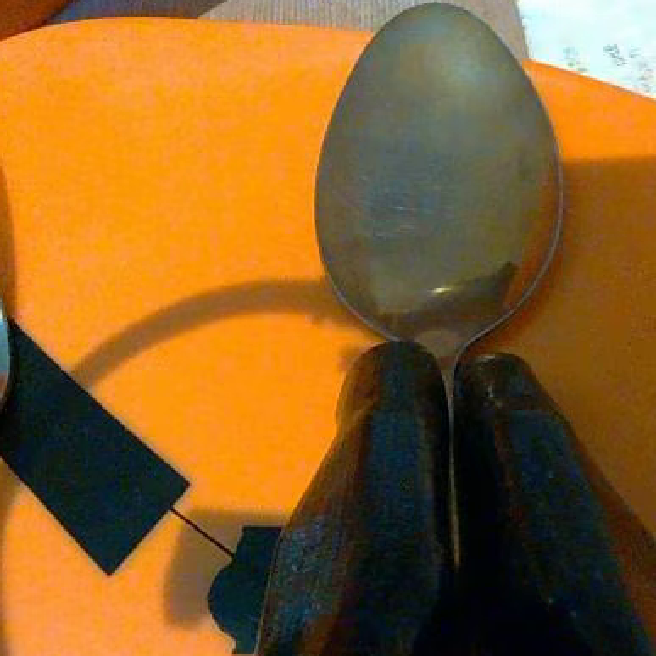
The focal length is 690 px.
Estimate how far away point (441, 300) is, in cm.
11.1
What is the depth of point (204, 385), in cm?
11.3
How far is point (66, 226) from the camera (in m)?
0.124
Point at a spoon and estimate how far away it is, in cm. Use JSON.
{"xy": [438, 189], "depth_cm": 11.3}
